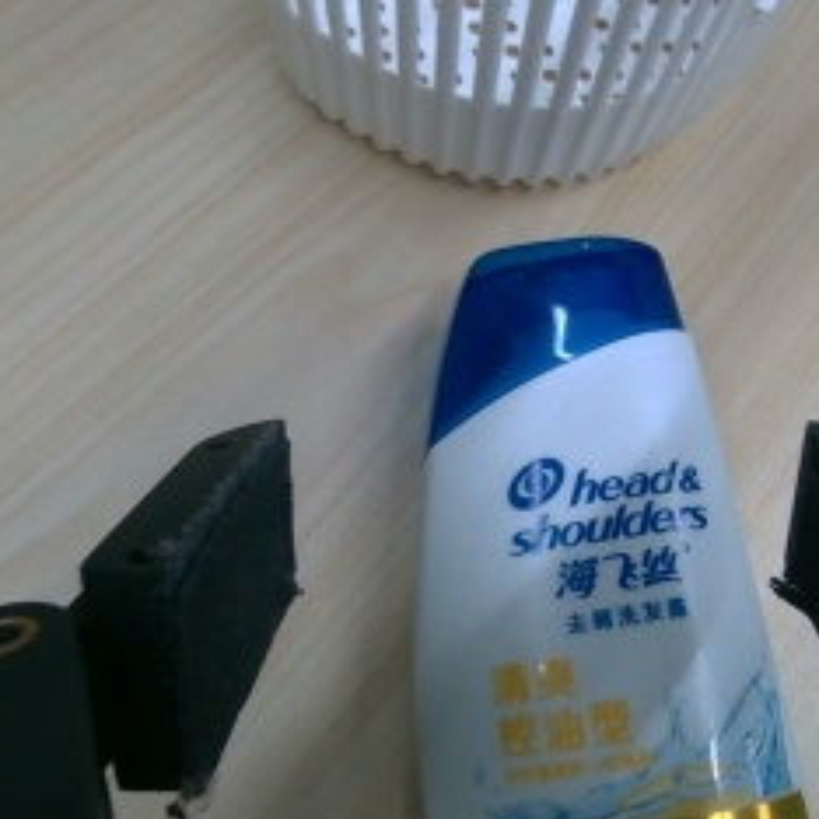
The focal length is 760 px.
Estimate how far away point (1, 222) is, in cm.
16.9
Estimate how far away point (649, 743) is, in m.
0.109
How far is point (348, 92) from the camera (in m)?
0.167
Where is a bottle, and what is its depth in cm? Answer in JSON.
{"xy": [603, 715], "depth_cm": 11.1}
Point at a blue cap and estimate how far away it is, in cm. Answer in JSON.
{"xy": [565, 295], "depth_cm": 13.8}
